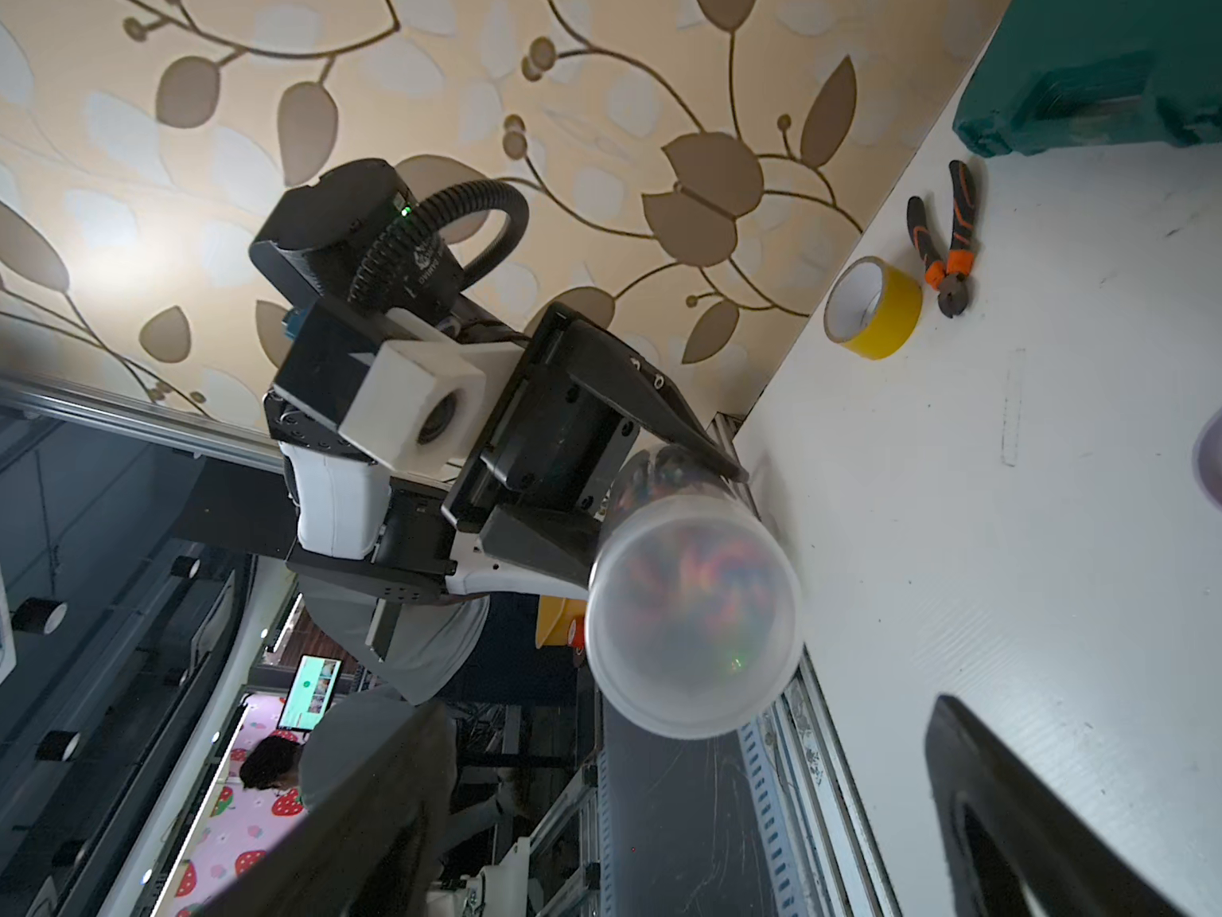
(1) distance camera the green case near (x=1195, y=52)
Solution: Depth: 31.3 centimeters.
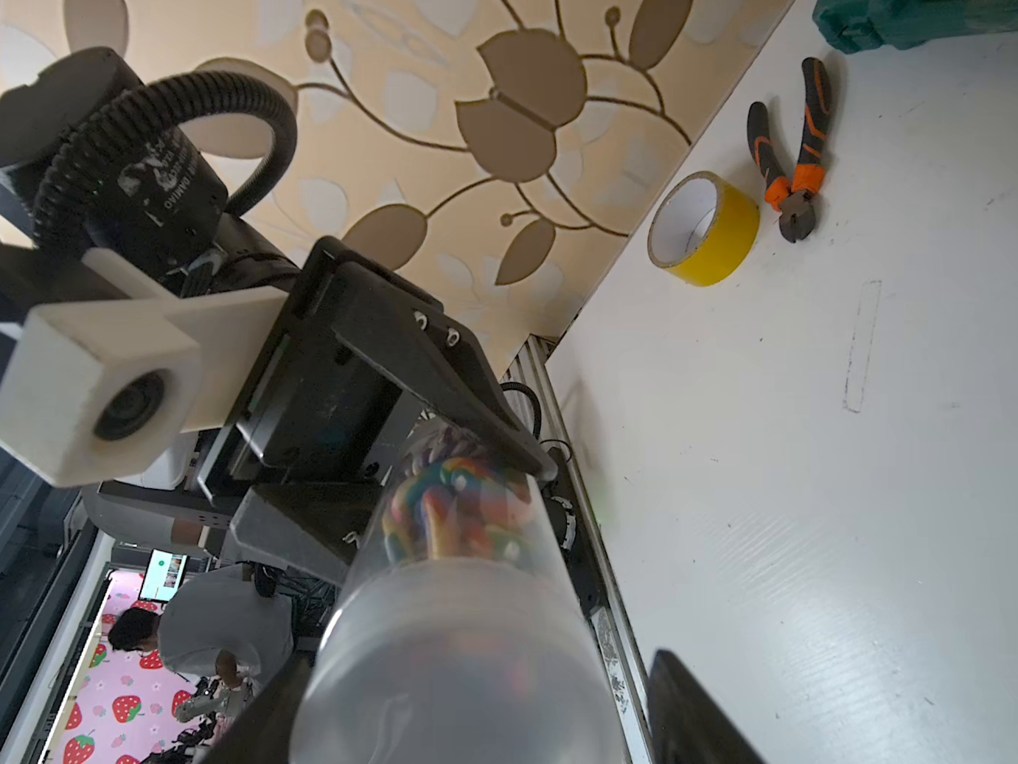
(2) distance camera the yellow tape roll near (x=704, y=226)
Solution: Depth: 47.7 centimeters.
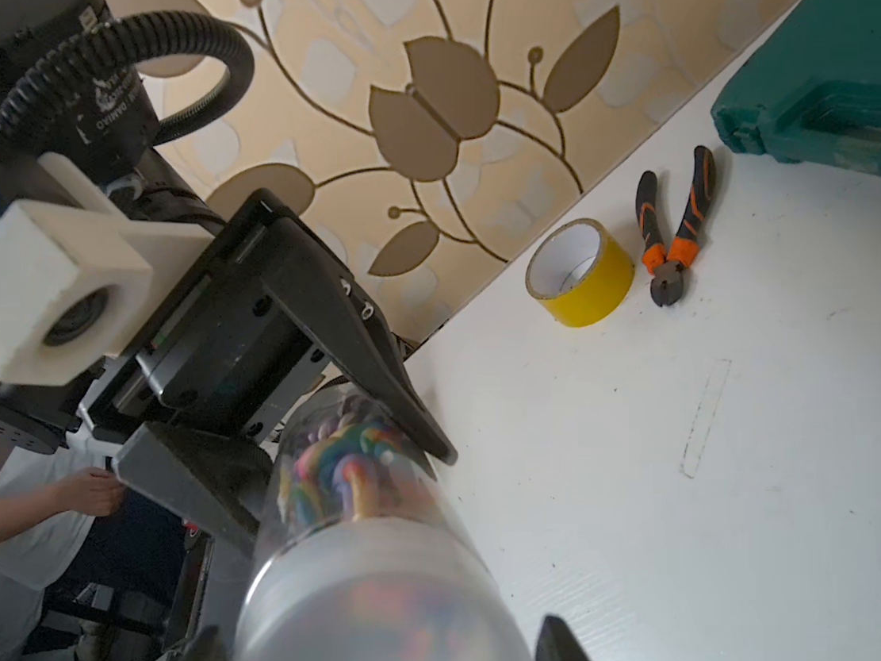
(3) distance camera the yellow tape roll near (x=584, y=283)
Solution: Depth: 48.7 centimeters.
